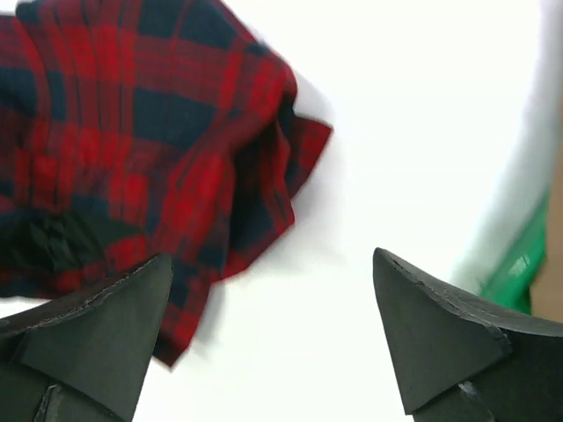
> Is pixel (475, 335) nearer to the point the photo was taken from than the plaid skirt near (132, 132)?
yes
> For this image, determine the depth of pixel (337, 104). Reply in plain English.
Depth: 32.3 centimeters.
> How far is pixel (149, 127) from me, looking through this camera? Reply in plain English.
Its depth is about 33.5 centimeters.
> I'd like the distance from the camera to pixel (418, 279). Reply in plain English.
Around 10.7 centimeters.
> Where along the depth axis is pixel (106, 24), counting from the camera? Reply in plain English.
It's about 32.0 centimeters away.
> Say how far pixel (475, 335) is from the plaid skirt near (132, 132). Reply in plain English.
Looks like 34.3 centimeters.
